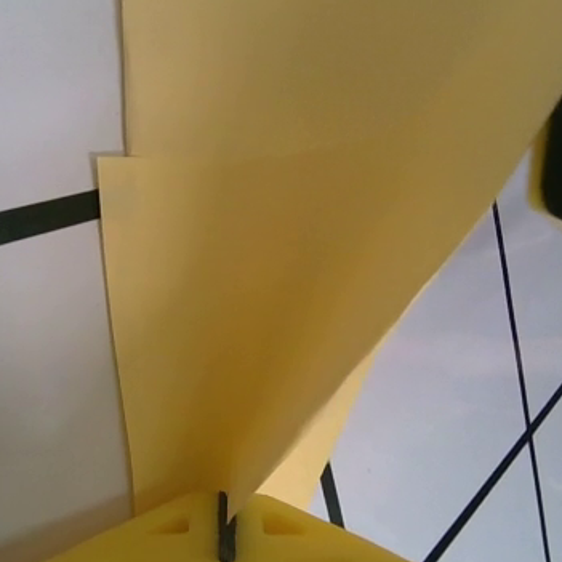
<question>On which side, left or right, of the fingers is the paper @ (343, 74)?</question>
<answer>Right.</answer>
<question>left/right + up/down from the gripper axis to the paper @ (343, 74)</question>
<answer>Right: 17 millimetres; up: 60 millimetres.</answer>
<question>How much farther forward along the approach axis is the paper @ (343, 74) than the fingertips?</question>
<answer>29 millimetres.</answer>
